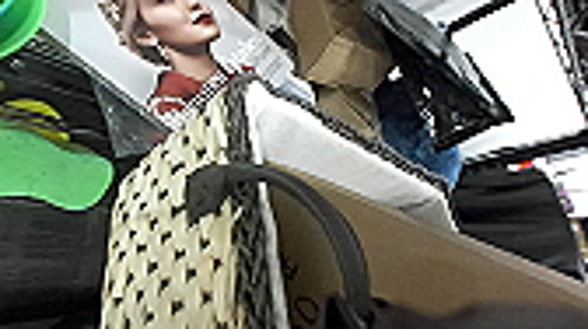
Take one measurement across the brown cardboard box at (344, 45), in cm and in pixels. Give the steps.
Physical size ≈ 12.6 cm
Edges: (299, 45), (383, 45)
Apparent size = 383 - 299 = 84 px
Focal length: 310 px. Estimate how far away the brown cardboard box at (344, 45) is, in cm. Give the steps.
Depth = focal length · physical size / apparent size = 310 · 12.6 / 84 = 46.5 cm
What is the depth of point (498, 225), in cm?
126.7
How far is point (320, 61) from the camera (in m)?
0.463
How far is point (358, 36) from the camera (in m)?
0.451
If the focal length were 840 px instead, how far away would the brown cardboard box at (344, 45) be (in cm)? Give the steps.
Depth = focal length · physical size / apparent size = 840 · 12.6 / 84 = 126.0 cm
